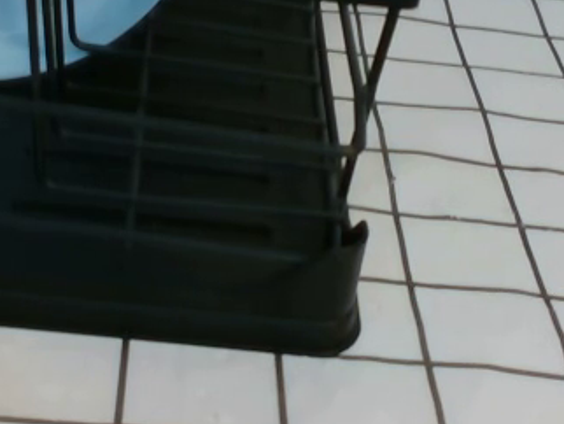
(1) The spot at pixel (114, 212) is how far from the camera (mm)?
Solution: 373 millimeters.
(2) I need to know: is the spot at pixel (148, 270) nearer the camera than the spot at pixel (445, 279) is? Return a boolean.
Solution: True
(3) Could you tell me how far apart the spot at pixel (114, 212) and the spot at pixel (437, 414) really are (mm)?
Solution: 131 millimeters.
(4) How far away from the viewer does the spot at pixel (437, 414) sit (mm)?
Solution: 353 millimeters.
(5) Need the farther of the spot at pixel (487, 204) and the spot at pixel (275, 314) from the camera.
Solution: The spot at pixel (487, 204).
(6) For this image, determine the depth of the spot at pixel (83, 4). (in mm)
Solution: 416 millimeters.
